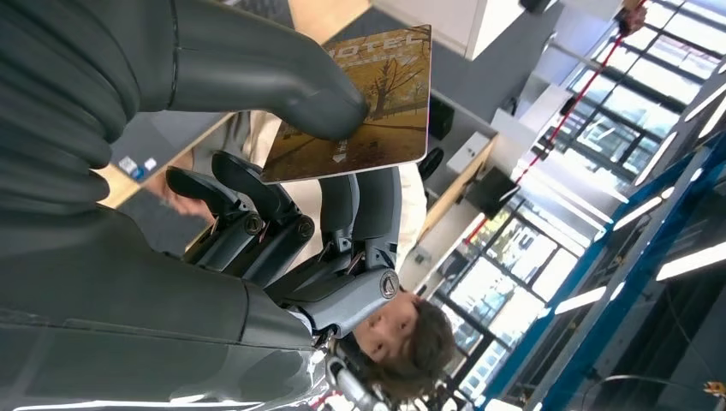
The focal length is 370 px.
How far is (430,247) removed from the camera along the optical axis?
319.5 centimetres

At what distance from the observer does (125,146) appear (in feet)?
1.759

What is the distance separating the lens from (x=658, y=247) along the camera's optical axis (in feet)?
11.673

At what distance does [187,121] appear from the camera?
60.1 centimetres

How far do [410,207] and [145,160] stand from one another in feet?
1.853

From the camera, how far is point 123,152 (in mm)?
540

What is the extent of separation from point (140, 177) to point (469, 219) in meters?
2.866

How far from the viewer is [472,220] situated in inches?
123.97

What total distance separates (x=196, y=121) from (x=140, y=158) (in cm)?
10.8

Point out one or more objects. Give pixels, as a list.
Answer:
- card [395, 107]

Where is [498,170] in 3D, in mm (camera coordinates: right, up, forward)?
(1203, 348, 3246)

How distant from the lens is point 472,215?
124.39 inches

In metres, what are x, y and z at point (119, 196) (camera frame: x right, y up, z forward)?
(-0.390, 0.022, 0.587)

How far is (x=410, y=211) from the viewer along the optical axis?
90.2cm
